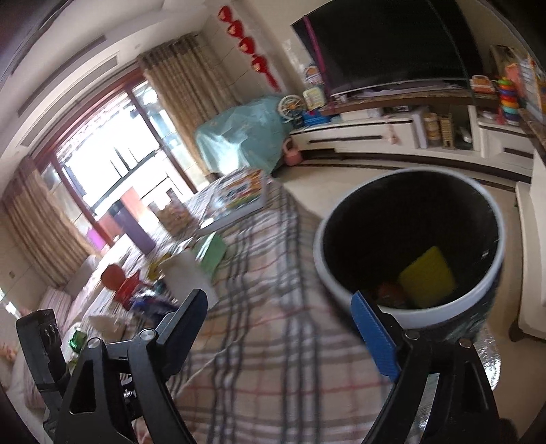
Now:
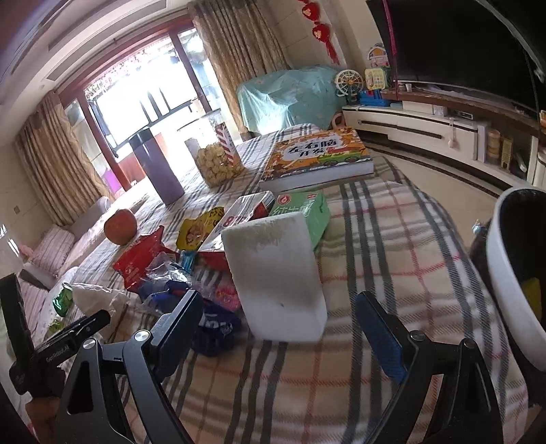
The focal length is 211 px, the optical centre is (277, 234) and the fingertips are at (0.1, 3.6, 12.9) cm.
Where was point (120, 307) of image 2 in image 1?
[121, 325]
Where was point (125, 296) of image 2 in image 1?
[124, 318]
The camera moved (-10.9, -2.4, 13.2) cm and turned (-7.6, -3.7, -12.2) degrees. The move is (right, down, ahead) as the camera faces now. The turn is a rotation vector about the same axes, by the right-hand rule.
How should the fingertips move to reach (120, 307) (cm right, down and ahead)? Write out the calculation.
Same point in image 1: (121, 325)
Lens distortion: too large to triangulate
Estimated depth ≈ 21.0 cm
Right of the camera ≈ -20.9 cm
Down from the camera ≈ 9.6 cm
Offset = (right, down, depth) − fingertips = (-20.9, 9.6, 21.0) − (0.1, 3.6, 12.9) = (-21.0, 6.0, 8.1) cm
Would closing now pinch that exact spot? no
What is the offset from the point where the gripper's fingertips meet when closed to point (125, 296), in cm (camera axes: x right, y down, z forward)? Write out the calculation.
Same point in image 1: (124, 318)
Lens distortion: too large to triangulate
Estimated depth ≈ 22.9 cm
Right of the camera ≈ -21.5 cm
Down from the camera ≈ 8.7 cm
Offset = (right, down, depth) − fingertips = (-21.5, 8.7, 22.9) − (0.1, 3.6, 12.9) = (-21.6, 5.1, 10.0) cm
Would closing now pinch that exact spot? no
